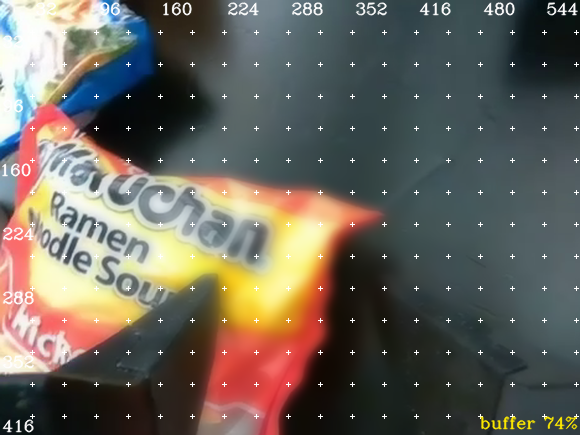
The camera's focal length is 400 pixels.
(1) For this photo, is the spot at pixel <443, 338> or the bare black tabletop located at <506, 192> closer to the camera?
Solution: The spot at pixel <443, 338> is nearer the lens.
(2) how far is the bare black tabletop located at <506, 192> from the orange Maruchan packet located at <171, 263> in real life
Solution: 9.3cm
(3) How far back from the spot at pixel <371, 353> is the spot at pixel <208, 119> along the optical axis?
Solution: Just about 5.2cm.
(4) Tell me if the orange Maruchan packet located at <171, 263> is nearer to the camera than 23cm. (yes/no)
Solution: yes
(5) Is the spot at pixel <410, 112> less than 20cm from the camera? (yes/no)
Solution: yes
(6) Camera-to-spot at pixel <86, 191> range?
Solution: 11.4cm from the camera.
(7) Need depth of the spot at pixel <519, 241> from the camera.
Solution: 10.9cm or so.
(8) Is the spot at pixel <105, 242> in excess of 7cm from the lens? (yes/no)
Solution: yes
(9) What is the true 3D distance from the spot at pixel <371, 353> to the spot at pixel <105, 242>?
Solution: That's roughly 8.0cm.
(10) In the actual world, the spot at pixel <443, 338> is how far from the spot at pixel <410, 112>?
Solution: Looks like 8.1cm.
